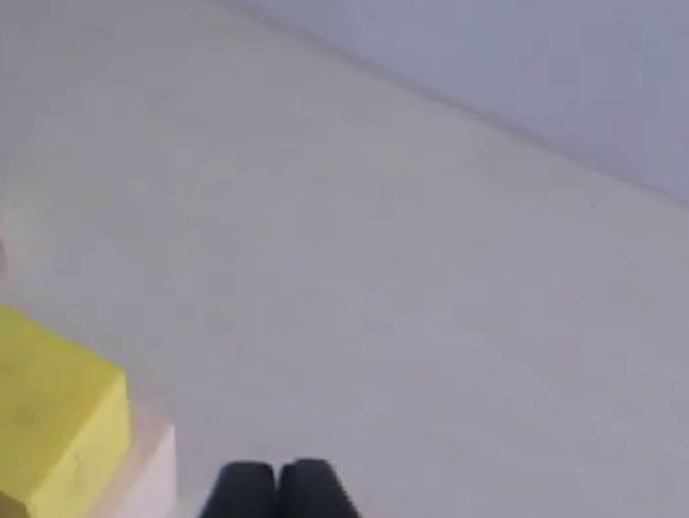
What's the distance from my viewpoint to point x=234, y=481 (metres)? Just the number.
0.11
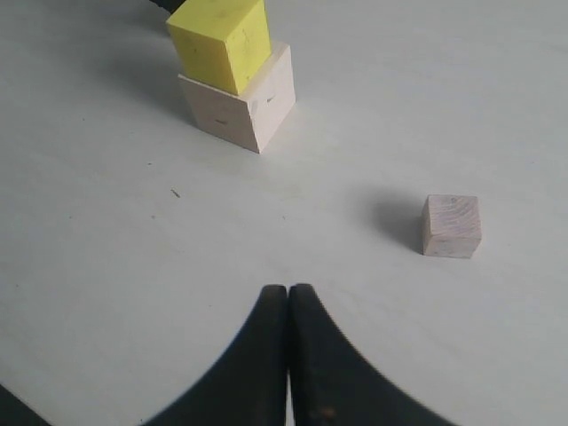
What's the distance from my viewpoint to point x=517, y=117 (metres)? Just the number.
0.45
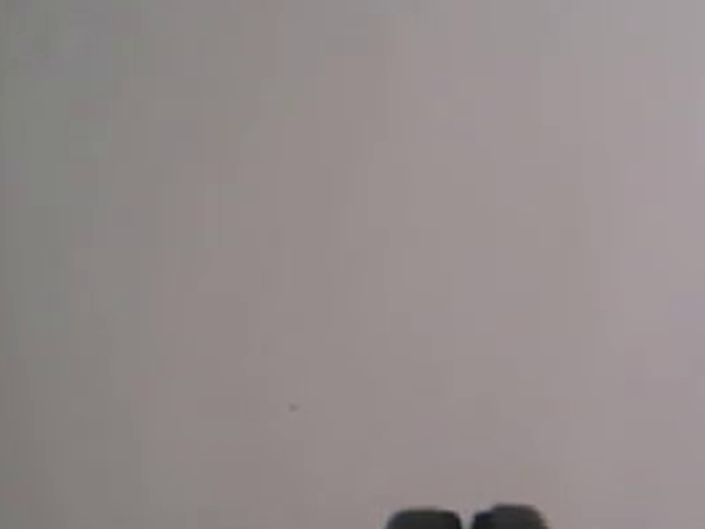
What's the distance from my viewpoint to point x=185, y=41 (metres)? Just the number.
0.87
